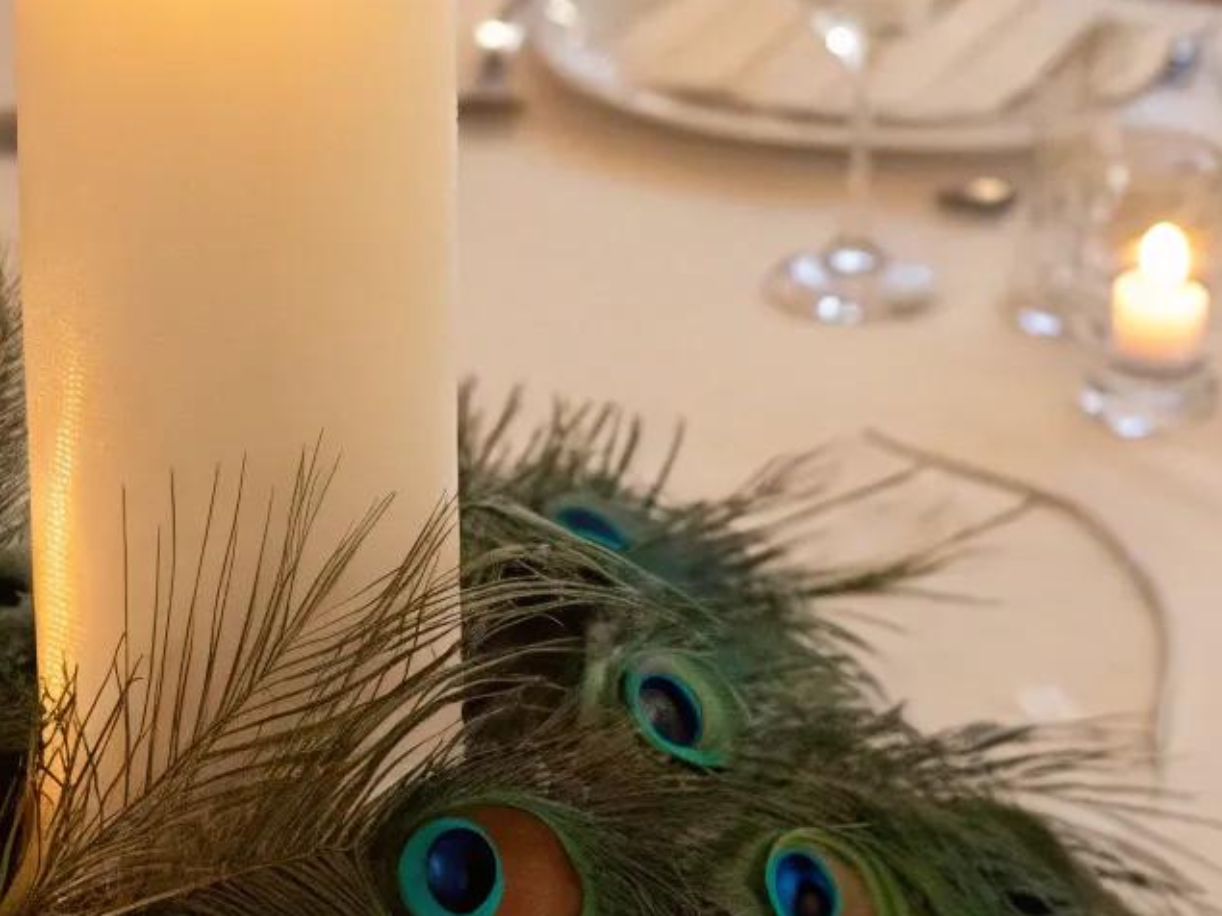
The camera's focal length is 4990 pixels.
**Question:** What's the range from the camera to the white pillar candle @ (228,189)? Answer in m. Format: JSON
**Answer:** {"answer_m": 1.27}

**Question:** What's the range from the camera to the centerpiece arrangement @ (337,868)? Answer in m. Format: JSON
**Answer:** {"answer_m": 1.30}

**Question:** What's the range from the camera to the folded white napkin @ (913,74)? Answer in m. Format: JSON
**Answer:** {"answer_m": 1.94}

**Question:** What's the range from the camera to the spot at (195,686)? Answer in m. Format: JSON
**Answer:** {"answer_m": 1.32}

**Question:** What's the range from the camera to the spot at (326,578)? Answer in m. Format: JSON
**Answer:** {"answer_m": 1.30}

**Question:** What's the range from the camera to the spot at (289,139)? Answer in m. Format: JSON
**Answer:** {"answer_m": 1.27}

**Question:** Taking 3 meters as the threshold, is the spot at (272,712) beyond it from the camera? Format: JSON
**Answer:** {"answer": false}

**Question:** Compute the norm of the vector from the white pillar candle @ (228,189) to the folded white napkin @ (913,74). Answer in m. Format: JSON
**Answer:** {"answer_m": 0.73}

